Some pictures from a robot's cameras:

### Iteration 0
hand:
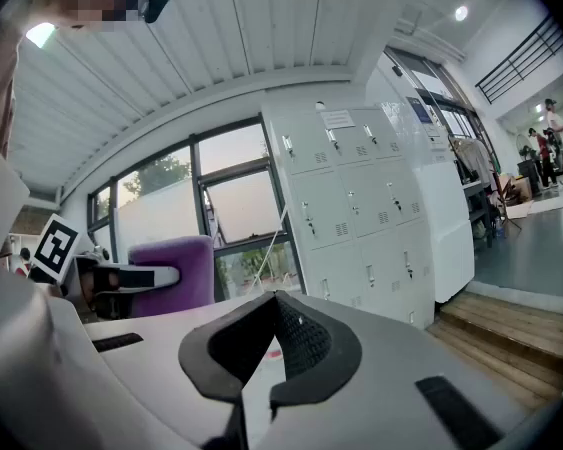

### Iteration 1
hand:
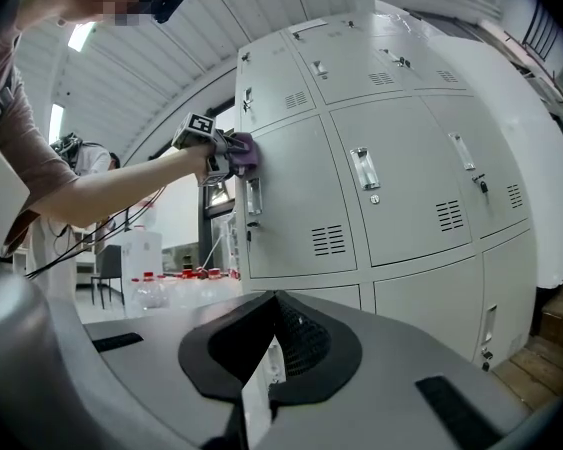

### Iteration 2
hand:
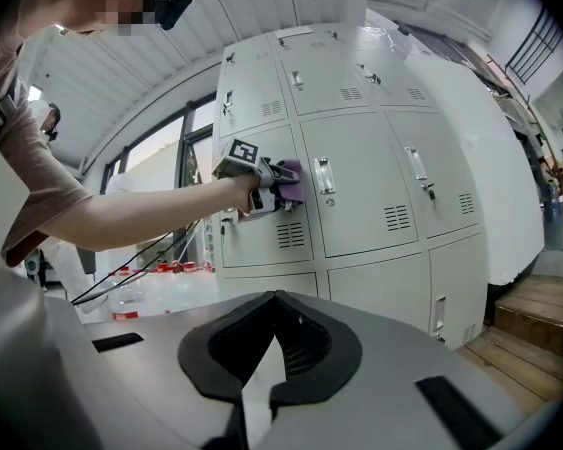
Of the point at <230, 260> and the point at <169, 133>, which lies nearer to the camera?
the point at <230, 260>
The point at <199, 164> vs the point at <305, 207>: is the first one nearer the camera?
no
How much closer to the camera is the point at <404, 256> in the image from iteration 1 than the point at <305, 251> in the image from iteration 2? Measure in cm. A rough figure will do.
12 cm
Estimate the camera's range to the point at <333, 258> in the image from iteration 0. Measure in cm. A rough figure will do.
83 cm
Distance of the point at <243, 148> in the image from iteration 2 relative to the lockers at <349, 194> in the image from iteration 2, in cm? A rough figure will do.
28 cm
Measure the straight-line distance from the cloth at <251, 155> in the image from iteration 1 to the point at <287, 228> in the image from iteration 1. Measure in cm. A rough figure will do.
24 cm
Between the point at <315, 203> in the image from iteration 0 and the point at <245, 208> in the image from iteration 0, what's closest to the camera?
the point at <315, 203> in the image from iteration 0
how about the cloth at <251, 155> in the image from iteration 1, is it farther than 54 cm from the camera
no
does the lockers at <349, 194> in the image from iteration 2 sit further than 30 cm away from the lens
yes
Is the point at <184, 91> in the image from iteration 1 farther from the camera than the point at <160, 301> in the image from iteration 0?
yes
